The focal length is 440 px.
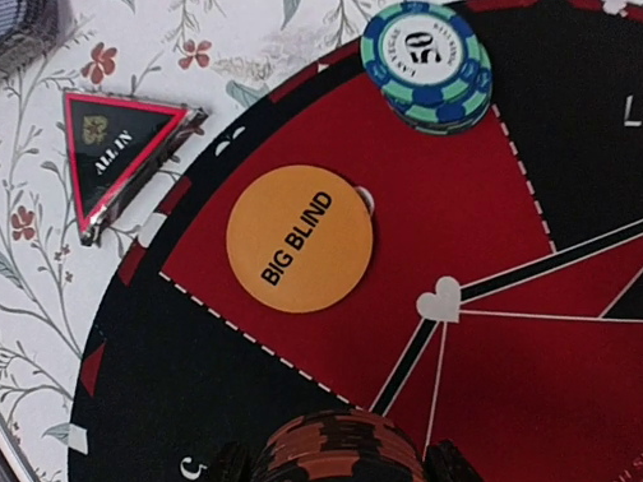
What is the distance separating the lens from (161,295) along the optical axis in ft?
0.487

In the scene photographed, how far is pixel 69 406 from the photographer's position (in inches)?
5.94

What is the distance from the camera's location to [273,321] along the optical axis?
0.144 m

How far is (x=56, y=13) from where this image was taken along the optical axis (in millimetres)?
163

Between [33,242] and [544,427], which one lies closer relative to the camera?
[544,427]

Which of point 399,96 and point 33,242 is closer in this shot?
point 399,96

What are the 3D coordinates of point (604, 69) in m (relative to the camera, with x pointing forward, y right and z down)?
(0.141, 0.114, -0.070)

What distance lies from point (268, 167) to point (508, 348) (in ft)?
0.341

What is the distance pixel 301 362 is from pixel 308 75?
101 millimetres

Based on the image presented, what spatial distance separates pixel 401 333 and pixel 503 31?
0.121m

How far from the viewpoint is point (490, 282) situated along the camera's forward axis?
0.139m

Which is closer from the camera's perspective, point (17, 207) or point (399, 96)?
point (399, 96)

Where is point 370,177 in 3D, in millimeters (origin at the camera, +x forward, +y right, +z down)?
(145, 17, -21)

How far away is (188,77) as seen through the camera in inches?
6.15

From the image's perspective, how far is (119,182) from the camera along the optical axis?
0.475 feet

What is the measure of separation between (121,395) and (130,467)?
0.100 ft

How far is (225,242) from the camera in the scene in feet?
0.485

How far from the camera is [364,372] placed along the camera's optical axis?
141 mm

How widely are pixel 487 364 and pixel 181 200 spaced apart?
122 mm

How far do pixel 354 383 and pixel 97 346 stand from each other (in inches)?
3.85

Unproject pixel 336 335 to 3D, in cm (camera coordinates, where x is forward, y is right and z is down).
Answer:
(14.2, 0.5, 3.2)
